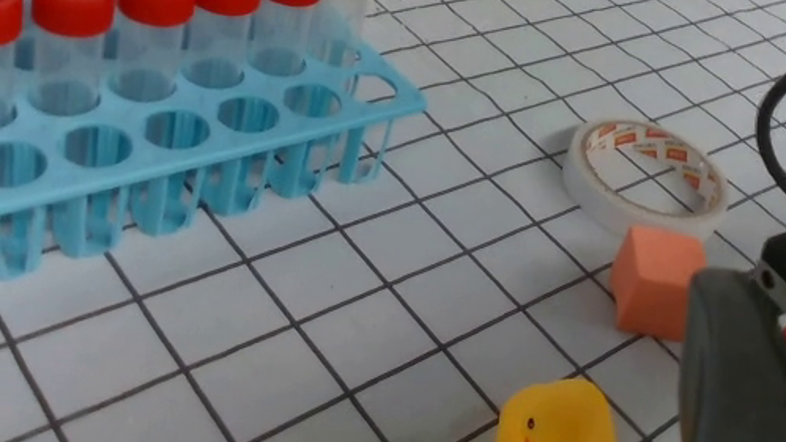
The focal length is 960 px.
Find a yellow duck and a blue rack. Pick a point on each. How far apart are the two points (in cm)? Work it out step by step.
Yellow duck: pixel (558, 422), depth: about 36.9 cm
Blue rack: pixel (106, 165), depth: about 40.5 cm
Difference across the image: about 21.1 cm
Depth difference = 40.5 - 36.9 = 3.6 cm
Straight-line distance = sqrt(difference across the image^2 + depth difference^2) = sqrt(21.1^2 + 3.6^2) = 21.4 cm
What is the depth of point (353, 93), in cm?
48.4
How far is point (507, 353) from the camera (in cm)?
43.0
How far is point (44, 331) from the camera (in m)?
0.38
